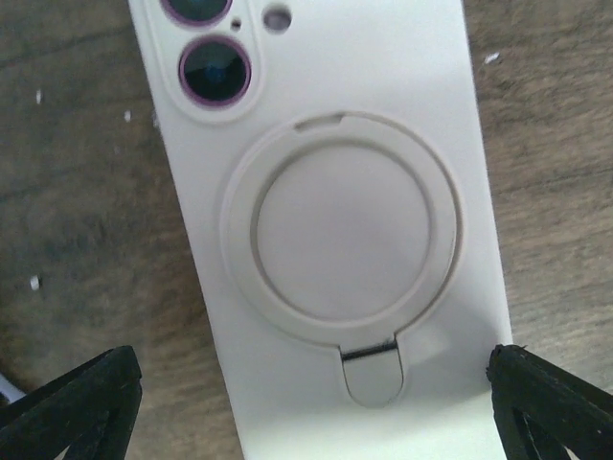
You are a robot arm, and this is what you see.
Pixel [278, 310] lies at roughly 4in from the camera.
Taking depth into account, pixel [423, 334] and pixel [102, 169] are 4in apart.
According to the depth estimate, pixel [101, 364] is 3in from the camera.
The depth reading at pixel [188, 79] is 3in.
